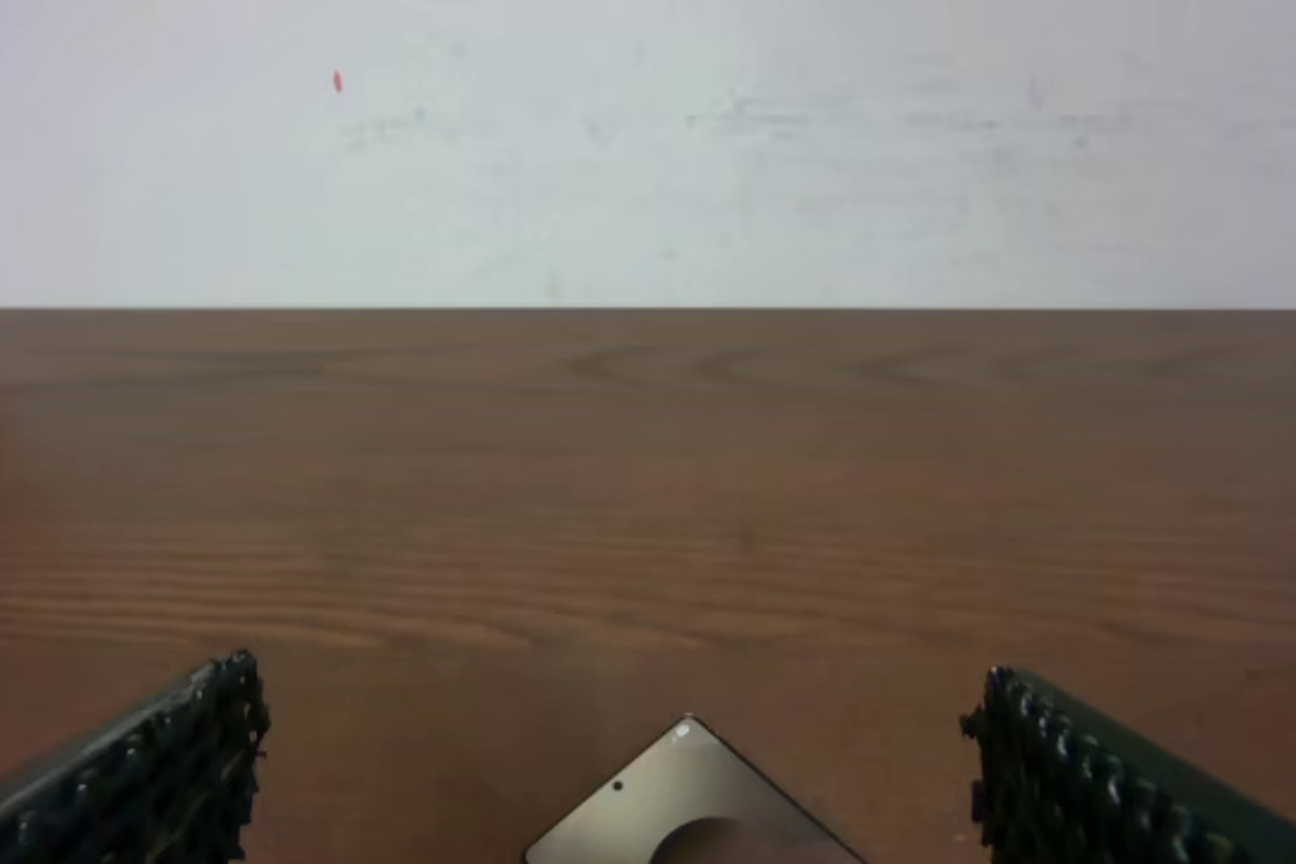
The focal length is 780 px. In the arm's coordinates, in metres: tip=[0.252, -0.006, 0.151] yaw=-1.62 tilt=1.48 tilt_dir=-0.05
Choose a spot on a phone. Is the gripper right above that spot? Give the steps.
Phone: pixel (687, 807)
Where the gripper would land: below the image
Error right in the image ~ 0.017 m
Error up in the image ~ 0.087 m
Image right, in the arm's axes = (cos(yaw), sin(yaw)) = (cos(-1.62), sin(-1.62)) = (-0.049, -0.999)
Image up, in the arm's axes = (-sin(yaw), cos(yaw)) = (0.999, -0.049)
Move = error right * image right + error up * image up = 0.017 * (-0.049, -0.999) + 0.087 * (0.999, -0.049) = (0.086, -0.021) m
Target = tip + move = (0.252, -0.006) + (0.086, -0.021) = (0.338, -0.027) m
Distance to move = sqrt(0.086**2 + (-0.021)**2) = 0.089 m
Lined up (within 0.02 m)? 0.089 >= 0.02, so no
